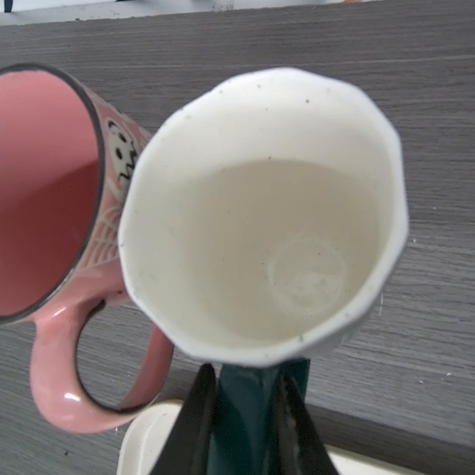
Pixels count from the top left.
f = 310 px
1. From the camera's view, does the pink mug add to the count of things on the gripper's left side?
yes
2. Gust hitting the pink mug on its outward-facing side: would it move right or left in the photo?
right
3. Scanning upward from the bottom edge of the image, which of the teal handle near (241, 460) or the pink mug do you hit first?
the teal handle
